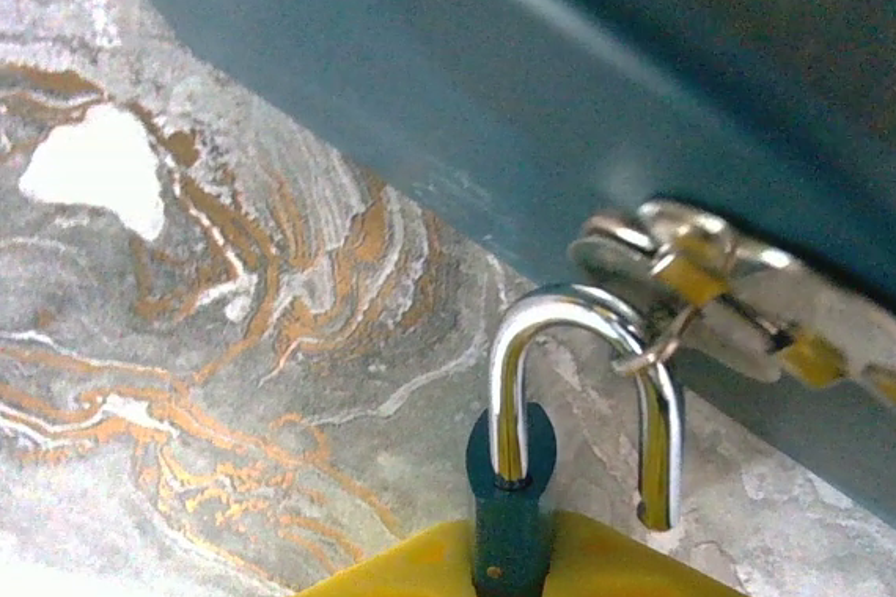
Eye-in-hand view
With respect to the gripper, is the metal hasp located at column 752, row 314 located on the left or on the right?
right
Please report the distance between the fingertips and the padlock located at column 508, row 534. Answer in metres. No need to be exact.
0.02
